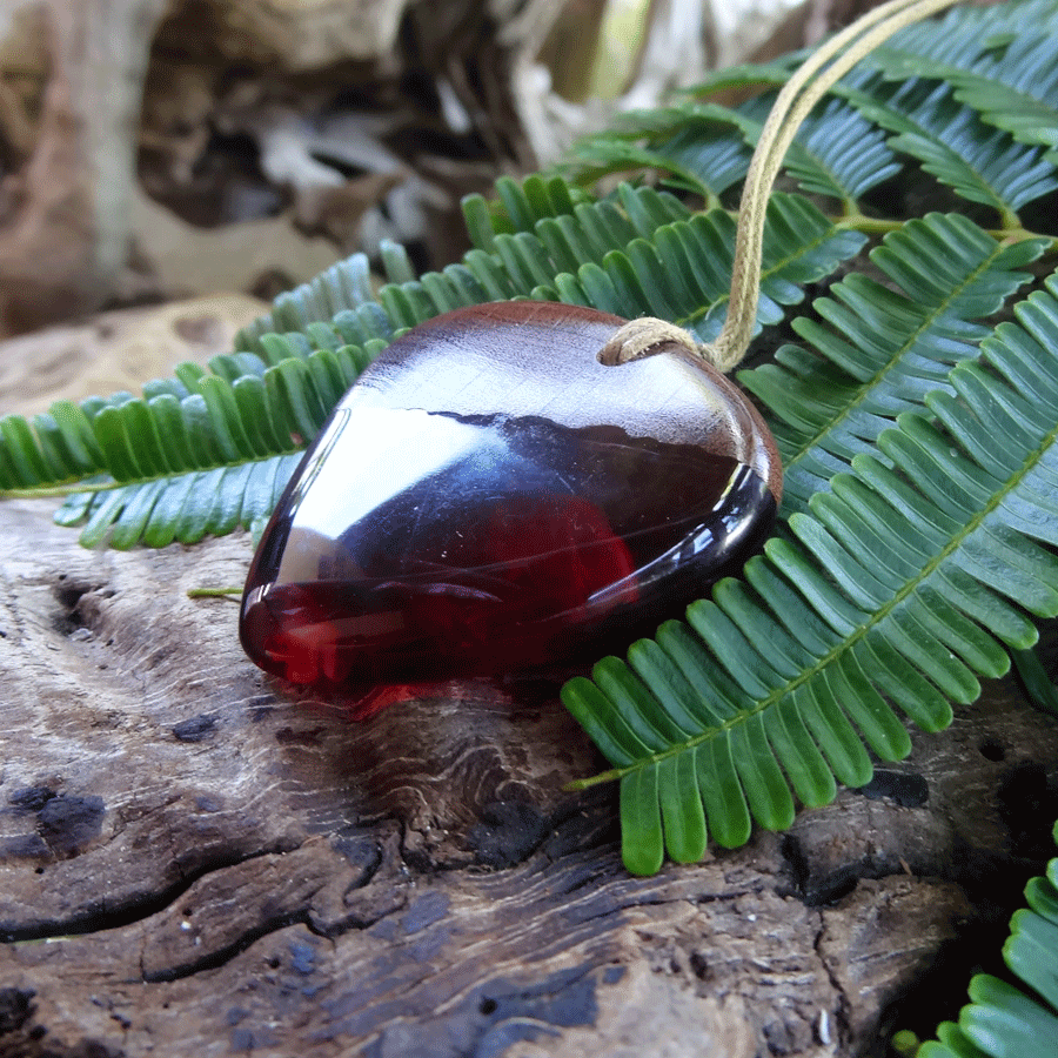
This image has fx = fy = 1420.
Tell me the distance from the camera to the red resin pendant at x=508, y=503. Use m.
Answer: 0.103
Tell me the distance from the camera to pixel x=945, y=94. Use m.
Answer: 0.140
Tell me the distance from the camera to pixel x=239, y=496. Use m.
Answer: 0.124
Tell me the distance from the camera to pixel x=561, y=622. Use m.
Answer: 0.103
Tell me the distance from the camera to pixel x=966, y=635. Use m.
Answer: 0.100
what's the real distance pixel x=239, y=496 to the red resin pendant at x=508, y=503
Use m.
Answer: 0.032
Estimate the distance that separates pixel x=966, y=635 and pixel x=945, y=94. Use m.
Answer: 0.065
